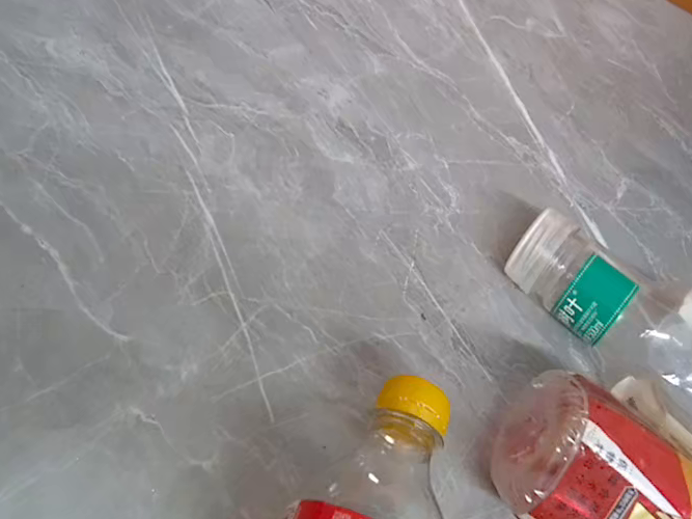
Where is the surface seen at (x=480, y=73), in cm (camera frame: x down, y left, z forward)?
(-10.5, -8.5, 43.2)

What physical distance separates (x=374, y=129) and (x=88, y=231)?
155 mm

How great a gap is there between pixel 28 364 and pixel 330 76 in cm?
20.8

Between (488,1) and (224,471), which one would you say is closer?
(224,471)

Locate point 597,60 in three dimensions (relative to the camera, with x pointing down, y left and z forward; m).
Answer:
(-0.126, -0.174, 0.473)

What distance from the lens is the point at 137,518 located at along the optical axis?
0.861 feet

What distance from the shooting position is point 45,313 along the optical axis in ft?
0.950

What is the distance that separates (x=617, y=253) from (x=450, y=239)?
10.8 cm

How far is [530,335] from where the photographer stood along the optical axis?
35.3 centimetres

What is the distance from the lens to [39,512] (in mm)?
256

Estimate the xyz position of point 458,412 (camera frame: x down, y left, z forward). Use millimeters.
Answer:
(68, -54, 320)

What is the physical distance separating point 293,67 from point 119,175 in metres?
0.113

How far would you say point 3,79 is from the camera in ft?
1.099

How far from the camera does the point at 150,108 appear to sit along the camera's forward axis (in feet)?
1.150

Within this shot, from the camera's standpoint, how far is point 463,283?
35.6cm

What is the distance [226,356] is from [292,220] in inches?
2.90

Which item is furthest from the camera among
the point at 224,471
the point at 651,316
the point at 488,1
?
the point at 488,1

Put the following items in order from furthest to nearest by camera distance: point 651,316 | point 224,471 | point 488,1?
point 488,1 → point 651,316 → point 224,471

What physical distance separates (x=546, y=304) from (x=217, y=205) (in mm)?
168

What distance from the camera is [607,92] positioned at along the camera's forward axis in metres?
0.460

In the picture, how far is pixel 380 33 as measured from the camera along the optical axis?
1.381 feet

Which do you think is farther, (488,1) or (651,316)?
(488,1)
